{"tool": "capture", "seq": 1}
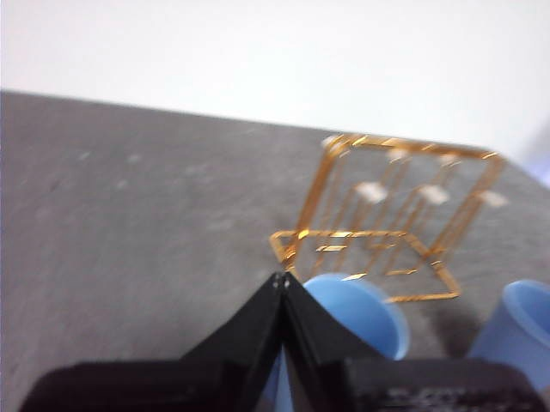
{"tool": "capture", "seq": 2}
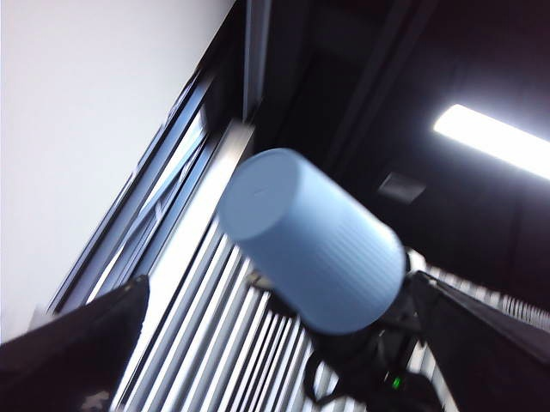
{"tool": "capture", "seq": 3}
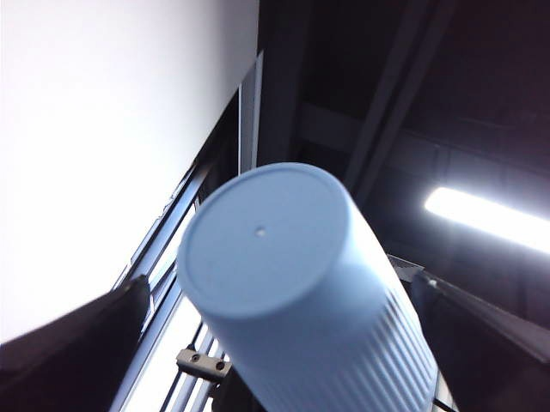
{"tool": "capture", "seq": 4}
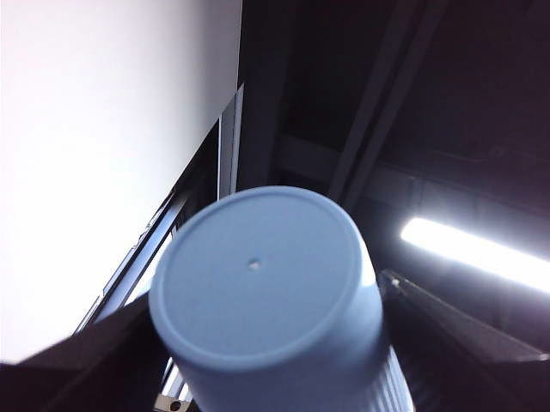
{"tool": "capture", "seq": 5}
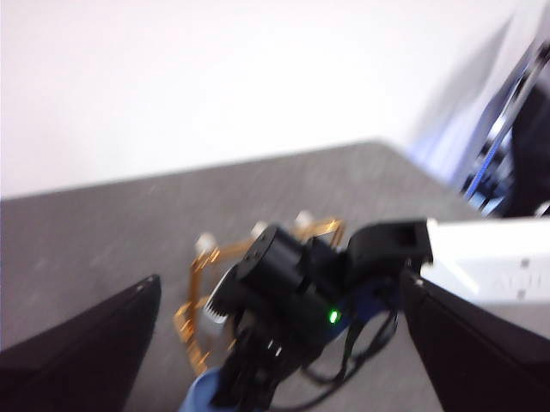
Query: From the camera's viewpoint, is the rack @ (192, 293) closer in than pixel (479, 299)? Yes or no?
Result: No
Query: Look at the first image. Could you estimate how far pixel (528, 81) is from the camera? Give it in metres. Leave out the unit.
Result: 0.99
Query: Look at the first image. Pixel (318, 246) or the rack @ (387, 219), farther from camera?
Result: rack @ (387, 219)
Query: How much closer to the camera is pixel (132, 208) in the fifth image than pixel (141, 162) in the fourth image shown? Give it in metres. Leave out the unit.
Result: 0.48
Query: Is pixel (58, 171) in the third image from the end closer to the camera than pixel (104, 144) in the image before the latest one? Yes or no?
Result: Yes
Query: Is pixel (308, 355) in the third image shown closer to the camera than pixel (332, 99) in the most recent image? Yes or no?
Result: Yes
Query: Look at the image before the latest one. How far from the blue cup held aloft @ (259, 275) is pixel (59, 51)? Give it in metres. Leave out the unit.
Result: 0.87
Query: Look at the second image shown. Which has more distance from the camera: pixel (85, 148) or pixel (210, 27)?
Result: pixel (210, 27)
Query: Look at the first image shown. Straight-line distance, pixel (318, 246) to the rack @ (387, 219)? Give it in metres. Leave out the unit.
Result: 0.17
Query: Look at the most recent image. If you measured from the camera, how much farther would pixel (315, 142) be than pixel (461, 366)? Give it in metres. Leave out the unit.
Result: 0.99
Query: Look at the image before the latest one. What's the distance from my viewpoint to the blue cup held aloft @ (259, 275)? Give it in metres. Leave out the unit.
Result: 0.10
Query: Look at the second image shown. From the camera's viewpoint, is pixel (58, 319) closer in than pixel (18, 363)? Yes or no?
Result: No
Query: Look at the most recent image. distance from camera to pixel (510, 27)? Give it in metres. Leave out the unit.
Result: 1.21
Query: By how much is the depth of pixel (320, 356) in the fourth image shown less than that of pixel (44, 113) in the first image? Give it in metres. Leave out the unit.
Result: 0.52
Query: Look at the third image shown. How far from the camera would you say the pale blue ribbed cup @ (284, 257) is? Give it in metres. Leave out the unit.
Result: 0.10
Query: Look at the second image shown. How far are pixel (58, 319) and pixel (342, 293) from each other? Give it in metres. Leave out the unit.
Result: 0.14
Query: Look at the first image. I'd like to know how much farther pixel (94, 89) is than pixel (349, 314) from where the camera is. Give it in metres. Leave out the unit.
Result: 0.36
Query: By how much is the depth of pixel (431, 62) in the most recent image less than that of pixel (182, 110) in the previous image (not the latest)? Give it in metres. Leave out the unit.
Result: 0.32
